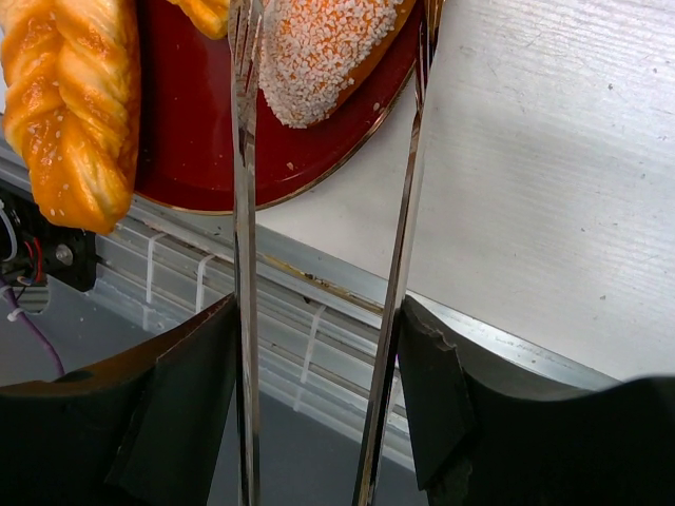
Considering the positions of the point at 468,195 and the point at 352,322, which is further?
the point at 352,322

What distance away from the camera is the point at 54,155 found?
0.25 meters

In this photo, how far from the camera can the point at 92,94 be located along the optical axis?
22.8cm

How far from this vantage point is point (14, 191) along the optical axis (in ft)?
1.21

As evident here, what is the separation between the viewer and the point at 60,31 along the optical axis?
0.23m

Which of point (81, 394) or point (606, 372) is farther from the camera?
point (606, 372)

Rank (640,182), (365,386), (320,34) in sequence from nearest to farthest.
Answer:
(320,34) → (640,182) → (365,386)

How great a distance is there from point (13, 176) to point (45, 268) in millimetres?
88

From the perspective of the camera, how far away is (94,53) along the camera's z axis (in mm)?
225

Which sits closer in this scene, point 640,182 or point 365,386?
point 640,182

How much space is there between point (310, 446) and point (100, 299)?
0.758ft

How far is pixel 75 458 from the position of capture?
0.06 metres

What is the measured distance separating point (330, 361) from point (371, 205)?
12.4 cm

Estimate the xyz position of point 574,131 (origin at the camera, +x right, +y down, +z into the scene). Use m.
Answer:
(0.112, -0.061, 0.194)

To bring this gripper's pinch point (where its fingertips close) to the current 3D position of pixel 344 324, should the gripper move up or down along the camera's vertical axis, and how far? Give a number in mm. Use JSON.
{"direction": "down", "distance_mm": 29}

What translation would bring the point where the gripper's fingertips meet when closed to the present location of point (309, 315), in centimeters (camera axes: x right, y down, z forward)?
(-1.4, 2.4, 15.0)

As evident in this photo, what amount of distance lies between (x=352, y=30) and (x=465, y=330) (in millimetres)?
178

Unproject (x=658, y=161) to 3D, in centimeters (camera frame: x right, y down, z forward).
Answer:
(14.6, -4.4, 18.6)

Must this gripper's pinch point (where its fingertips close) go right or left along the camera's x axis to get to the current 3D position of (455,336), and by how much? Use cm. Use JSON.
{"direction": "right", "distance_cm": 3.6}

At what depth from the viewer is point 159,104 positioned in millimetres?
274

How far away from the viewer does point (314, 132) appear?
238 mm

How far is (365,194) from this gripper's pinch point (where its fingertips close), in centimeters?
11.2

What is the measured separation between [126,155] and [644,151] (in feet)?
0.92

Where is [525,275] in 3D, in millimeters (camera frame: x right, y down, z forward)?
(103, 9, 225)

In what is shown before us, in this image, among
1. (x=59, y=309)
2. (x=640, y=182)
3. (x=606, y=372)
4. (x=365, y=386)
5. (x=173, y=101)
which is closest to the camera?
(x=640, y=182)

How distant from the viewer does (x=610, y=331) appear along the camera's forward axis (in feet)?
0.72

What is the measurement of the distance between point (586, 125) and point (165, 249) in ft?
0.97
